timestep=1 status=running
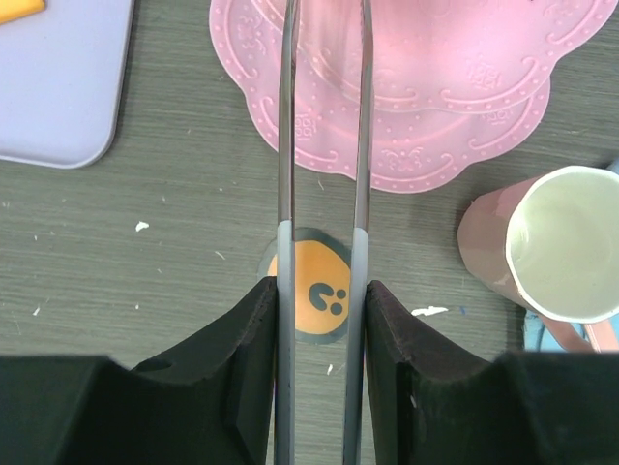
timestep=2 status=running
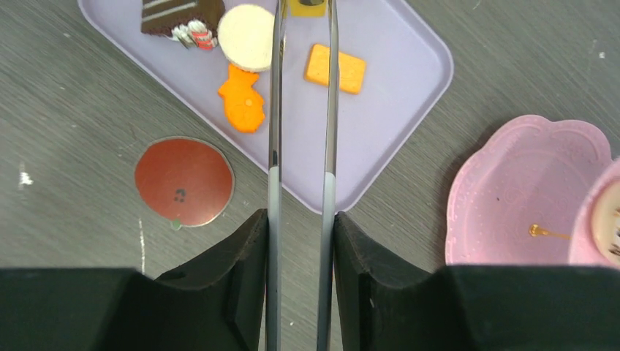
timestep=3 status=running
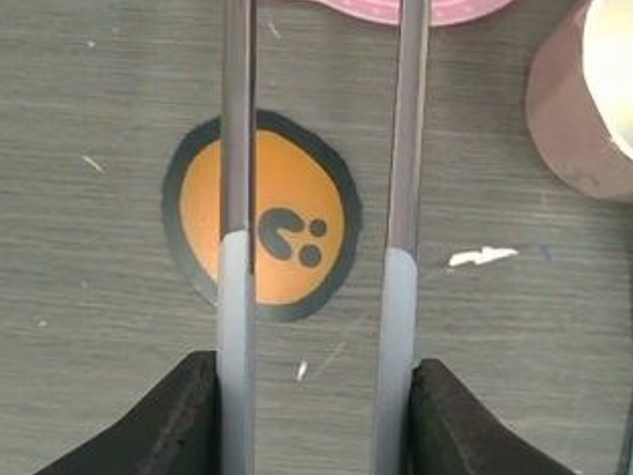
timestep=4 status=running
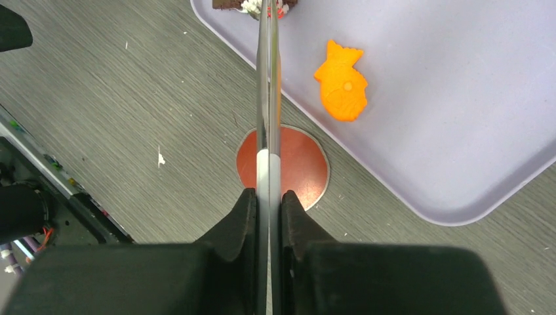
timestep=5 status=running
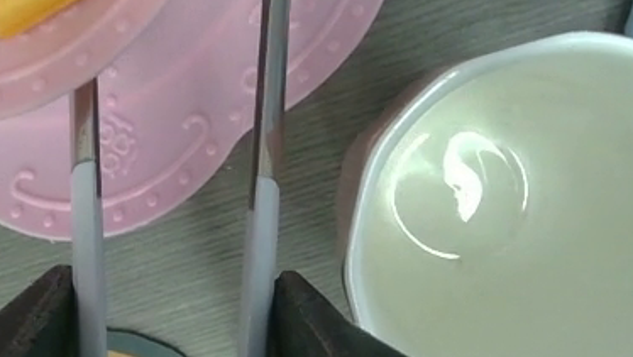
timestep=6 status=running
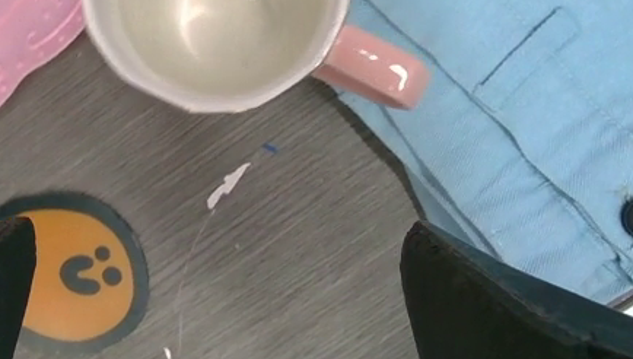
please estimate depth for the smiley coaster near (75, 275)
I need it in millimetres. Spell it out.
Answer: Three hundred one millimetres.
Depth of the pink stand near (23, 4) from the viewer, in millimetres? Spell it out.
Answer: Two hundred eighty-one millimetres.
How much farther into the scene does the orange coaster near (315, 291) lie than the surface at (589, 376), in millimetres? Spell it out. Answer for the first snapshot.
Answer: Two hundred ninety-six millimetres.
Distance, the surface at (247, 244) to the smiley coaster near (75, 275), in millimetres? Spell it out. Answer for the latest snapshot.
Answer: Eighty-seven millimetres.
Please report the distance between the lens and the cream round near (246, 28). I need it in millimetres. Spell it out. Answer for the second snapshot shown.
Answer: Two hundred sixty-six millimetres.
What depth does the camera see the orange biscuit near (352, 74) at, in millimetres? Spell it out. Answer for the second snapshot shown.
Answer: Three hundred seven millimetres.
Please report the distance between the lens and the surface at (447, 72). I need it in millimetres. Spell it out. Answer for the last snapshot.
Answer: Two hundred seventy-four millimetres.
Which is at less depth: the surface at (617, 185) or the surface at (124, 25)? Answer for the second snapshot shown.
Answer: The surface at (617, 185).
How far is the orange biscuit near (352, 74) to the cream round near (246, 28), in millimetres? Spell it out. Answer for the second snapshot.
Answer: One hundred seven millimetres.
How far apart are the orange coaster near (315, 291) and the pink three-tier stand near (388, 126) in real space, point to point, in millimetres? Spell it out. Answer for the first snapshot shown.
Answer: One hundred thirty-nine millimetres.
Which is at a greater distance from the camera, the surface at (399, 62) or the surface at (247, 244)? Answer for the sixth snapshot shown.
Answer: The surface at (247, 244).
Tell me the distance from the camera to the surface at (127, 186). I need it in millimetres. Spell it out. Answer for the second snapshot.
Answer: Two hundred eighty millimetres.
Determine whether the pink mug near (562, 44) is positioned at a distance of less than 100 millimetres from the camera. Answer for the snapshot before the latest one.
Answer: Nope.
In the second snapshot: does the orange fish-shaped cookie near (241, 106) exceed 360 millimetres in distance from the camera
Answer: Nope.
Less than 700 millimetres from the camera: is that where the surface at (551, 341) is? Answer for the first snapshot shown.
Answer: Yep.
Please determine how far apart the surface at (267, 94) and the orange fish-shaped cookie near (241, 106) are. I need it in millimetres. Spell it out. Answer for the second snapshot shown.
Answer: Thirty-three millimetres.
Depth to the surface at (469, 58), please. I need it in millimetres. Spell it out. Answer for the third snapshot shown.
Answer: Three hundred seventy-eight millimetres.
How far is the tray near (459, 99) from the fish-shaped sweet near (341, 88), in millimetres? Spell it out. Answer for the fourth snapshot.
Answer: Eighty-seven millimetres.
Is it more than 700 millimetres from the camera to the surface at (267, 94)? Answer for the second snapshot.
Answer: Nope.
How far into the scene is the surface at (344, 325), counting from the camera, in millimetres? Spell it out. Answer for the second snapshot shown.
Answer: One hundred seven millimetres.
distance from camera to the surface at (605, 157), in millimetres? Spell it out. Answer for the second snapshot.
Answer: Three hundred seventy-three millimetres.
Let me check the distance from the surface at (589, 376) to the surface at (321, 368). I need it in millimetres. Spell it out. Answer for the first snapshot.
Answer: Three hundred thirteen millimetres.
